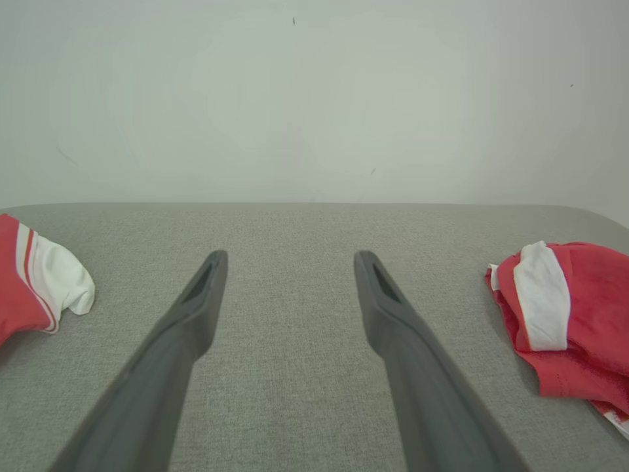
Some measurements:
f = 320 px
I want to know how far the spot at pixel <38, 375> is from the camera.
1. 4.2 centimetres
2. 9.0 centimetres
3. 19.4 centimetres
3

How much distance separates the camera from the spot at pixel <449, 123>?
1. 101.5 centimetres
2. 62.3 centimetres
2

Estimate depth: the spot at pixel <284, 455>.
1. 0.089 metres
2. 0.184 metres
2

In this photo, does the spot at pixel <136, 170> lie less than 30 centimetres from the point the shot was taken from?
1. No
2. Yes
1

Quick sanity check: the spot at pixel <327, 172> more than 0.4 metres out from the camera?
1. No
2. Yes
2

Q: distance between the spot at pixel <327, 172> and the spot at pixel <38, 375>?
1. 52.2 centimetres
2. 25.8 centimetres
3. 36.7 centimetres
1

